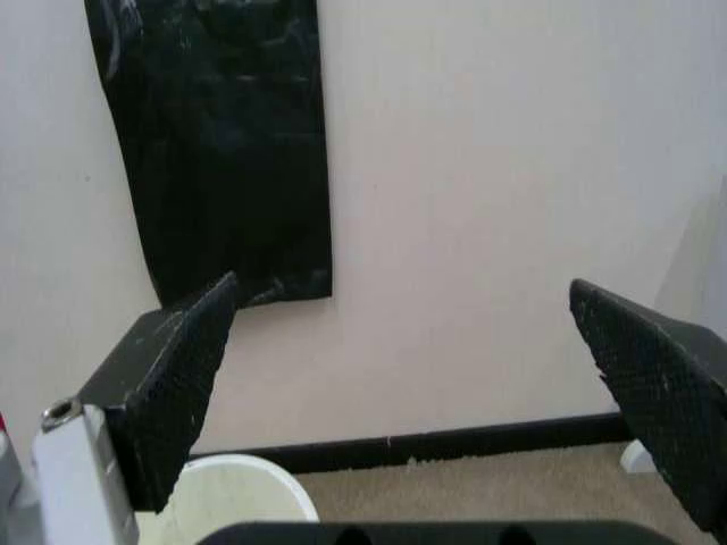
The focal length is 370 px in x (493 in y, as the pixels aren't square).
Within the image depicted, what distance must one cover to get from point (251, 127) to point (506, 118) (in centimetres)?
41.8

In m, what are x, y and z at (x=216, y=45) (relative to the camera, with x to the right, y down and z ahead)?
(-0.214, -0.255, 0.546)

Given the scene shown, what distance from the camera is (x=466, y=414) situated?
75.6cm

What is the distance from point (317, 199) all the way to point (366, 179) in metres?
0.089

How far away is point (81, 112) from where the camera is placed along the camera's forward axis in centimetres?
60.2

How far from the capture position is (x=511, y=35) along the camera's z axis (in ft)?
1.919

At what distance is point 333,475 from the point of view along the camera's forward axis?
2.520 ft

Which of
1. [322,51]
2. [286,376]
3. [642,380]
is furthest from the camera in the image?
[286,376]

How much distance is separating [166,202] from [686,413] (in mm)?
656

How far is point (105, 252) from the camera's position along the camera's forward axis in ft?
2.170

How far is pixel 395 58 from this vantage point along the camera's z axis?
59.3 cm

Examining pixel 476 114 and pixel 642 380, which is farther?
pixel 476 114

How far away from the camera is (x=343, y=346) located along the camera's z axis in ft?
2.346

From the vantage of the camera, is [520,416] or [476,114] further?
[520,416]

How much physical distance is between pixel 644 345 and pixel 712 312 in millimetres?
828

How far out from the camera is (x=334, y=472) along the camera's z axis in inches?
30.48

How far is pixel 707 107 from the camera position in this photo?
2.004 feet

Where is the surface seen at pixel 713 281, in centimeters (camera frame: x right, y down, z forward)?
(65.0, 1.1, 66.4)

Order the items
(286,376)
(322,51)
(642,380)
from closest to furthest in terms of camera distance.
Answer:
(642,380), (322,51), (286,376)

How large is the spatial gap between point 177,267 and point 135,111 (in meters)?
0.193

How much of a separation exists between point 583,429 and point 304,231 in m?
0.649

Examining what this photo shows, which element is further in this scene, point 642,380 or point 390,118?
point 390,118

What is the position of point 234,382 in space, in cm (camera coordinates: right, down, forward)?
(-24.9, 16.2, 73.2)
